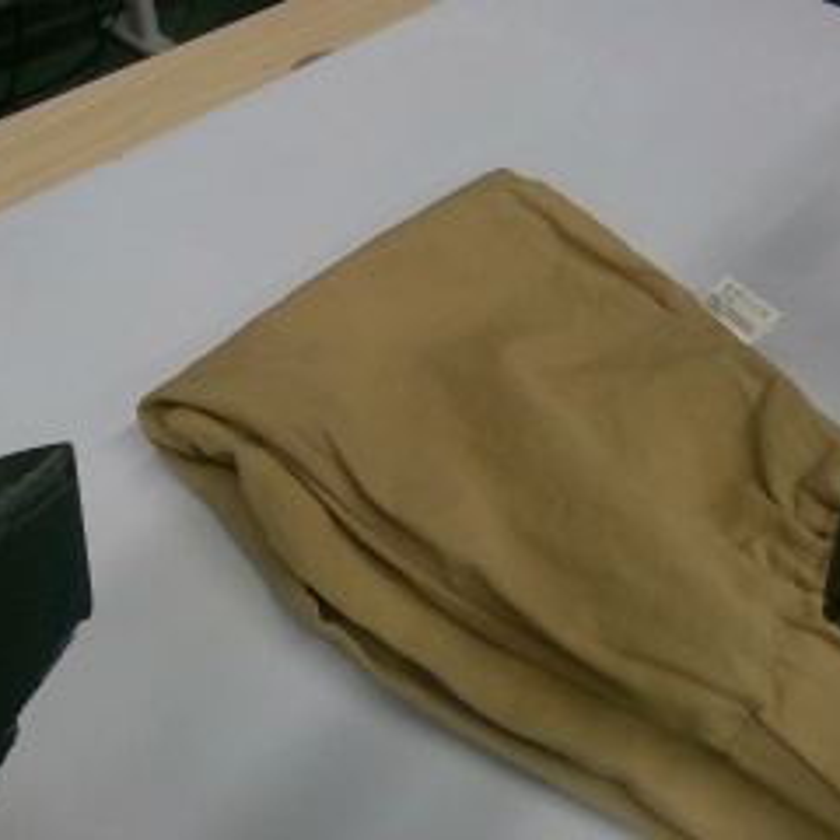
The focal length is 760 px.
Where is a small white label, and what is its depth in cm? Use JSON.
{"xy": [740, 309], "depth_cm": 26.2}
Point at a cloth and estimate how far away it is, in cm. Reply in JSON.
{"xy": [519, 477], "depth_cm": 21.5}
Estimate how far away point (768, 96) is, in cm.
38.3
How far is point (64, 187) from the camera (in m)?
0.324
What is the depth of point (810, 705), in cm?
16.9
